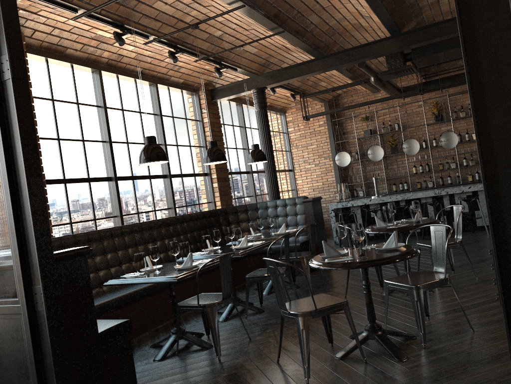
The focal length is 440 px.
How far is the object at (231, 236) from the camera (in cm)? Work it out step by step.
Edges: (230, 226), (232, 247)
Physical size ≈ 24.6 cm
Apparent size = √((232 - 230)² + (247 - 226)²) = 21 px
Depth = focal length × physical size / apparent size = 440 × 24.6 / 21 = 515.4 cm
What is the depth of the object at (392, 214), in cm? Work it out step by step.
Edges: (390, 202), (394, 223)
Physical size ≈ 25.4 cm
Apparent size = √((394 - 390)² + (223 - 202)²) = 21 px
Depth = focal length × physical size / apparent size = 440 × 25.4 / 21 = 532.2 cm
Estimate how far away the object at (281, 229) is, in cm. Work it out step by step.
Edges: (273, 234), (285, 224)
Physical size ≈ 22.7 cm
Apparent size = √((285 - 273)² + (234 - 224)²) = 16 px
Depth = focal length × physical size / apparent size = 440 × 22.7 / 16 = 624.2 cm
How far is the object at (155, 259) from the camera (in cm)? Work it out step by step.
Edges: (154, 245), (156, 272)
Physical size ≈ 25.3 cm
Apparent size = √((156 - 154)² + (272 - 245)²) = 27 px
Depth = focal length × physical size / apparent size = 440 × 25.3 / 27 = 412.3 cm
